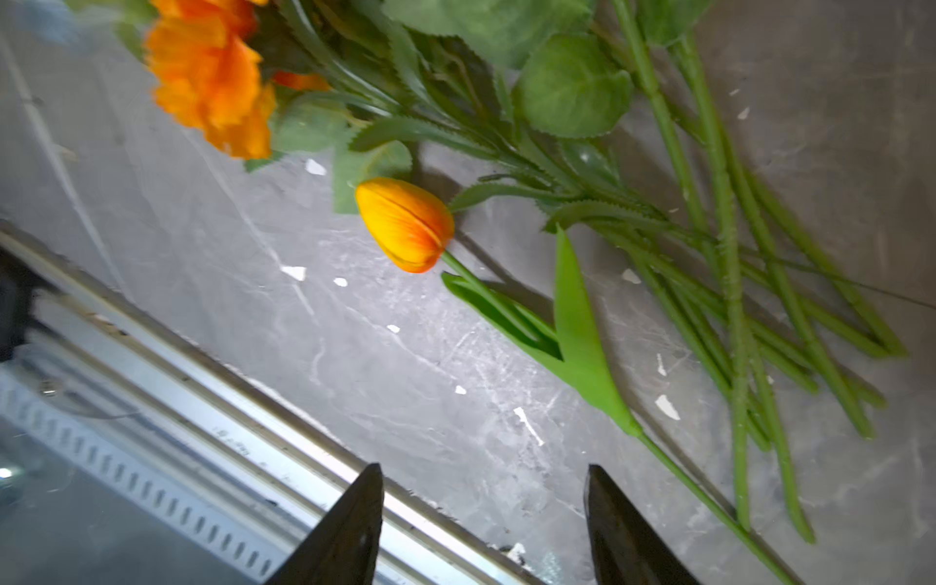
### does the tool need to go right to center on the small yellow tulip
no

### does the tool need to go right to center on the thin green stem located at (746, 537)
yes

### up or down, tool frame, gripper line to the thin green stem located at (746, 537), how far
Go 4.2 in down.

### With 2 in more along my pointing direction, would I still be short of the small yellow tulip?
yes

